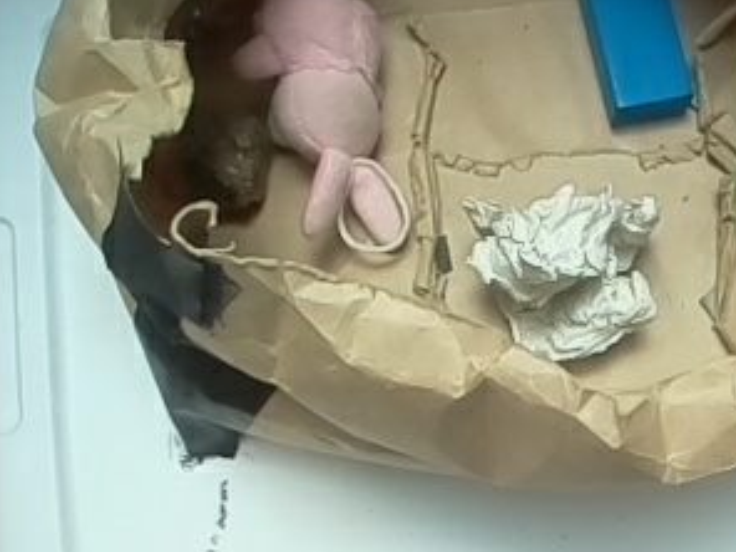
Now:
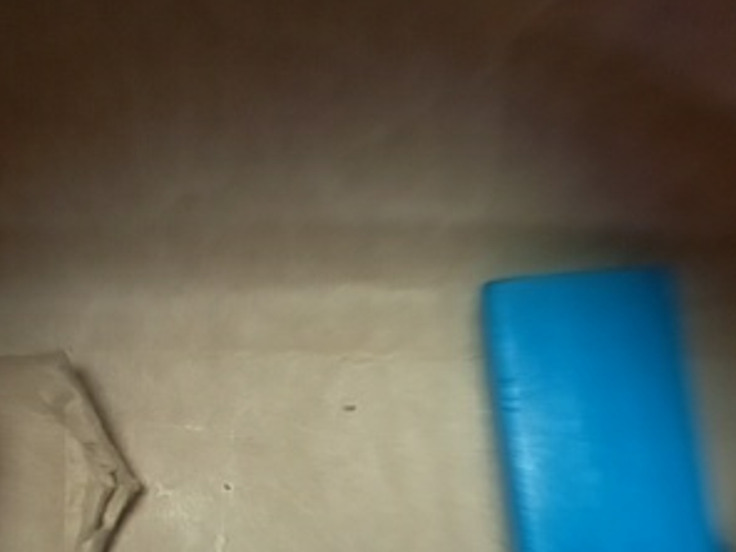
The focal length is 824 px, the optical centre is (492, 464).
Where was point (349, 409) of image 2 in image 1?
[526, 25]
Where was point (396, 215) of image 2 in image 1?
out of view
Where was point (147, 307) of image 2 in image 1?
out of view
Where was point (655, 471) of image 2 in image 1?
[656, 26]
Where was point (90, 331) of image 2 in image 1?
[416, 5]
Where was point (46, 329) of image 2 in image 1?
[398, 6]
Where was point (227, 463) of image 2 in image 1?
[479, 50]
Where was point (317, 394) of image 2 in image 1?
[512, 21]
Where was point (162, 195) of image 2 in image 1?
out of view
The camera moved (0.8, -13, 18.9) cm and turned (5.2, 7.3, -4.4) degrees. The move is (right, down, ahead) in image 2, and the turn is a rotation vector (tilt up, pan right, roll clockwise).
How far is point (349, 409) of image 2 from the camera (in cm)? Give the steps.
Match in image 1: (526, 25)
Lens distortion: too large to triangulate
Depth by eye ≈ 13.3 cm
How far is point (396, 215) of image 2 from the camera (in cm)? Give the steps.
Match in image 1: out of view, so can't triangulate
Depth by eye ≈ 13.6 cm
